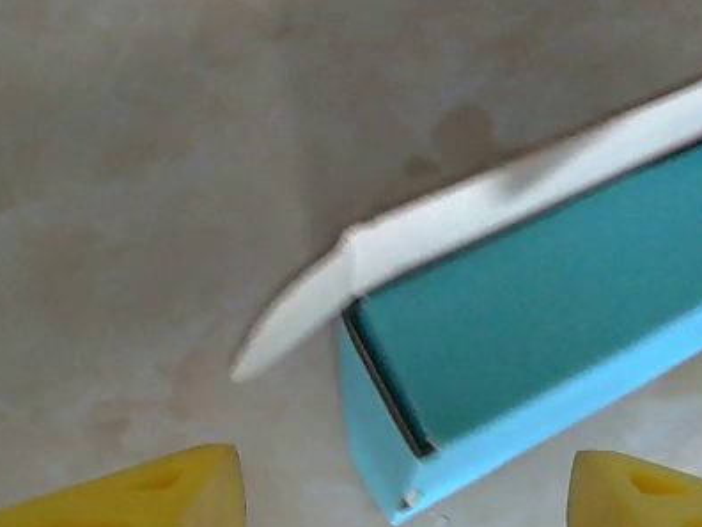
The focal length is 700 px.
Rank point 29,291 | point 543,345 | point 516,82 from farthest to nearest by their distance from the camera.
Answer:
1. point 516,82
2. point 29,291
3. point 543,345

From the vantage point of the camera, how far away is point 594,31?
266 mm

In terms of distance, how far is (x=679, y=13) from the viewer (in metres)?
0.272

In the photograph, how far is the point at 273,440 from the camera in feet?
0.750

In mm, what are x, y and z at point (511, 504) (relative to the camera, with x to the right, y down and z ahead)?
(54, 81, 234)

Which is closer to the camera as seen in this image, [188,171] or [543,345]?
[543,345]

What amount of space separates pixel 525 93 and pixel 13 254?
18.6 cm

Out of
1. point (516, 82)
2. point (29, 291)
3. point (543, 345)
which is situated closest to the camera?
point (543, 345)

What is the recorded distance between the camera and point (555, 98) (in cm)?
25.9

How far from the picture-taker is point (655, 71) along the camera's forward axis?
10.50 inches

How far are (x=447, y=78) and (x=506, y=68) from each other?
0.024 m

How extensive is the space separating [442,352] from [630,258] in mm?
36

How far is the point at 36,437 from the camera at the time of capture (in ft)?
0.723

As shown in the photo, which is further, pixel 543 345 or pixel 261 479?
pixel 261 479

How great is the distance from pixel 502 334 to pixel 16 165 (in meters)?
0.182

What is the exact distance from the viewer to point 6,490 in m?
0.217

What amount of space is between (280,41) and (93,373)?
129 mm

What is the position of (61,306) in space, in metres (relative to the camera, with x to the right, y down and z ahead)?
(-0.091, 0.013, 0.227)

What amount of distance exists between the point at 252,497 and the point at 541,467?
3.81 inches

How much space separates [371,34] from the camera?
0.254m

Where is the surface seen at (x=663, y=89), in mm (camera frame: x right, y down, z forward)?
(125, -69, 266)

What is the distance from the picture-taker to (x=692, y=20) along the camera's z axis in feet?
0.894
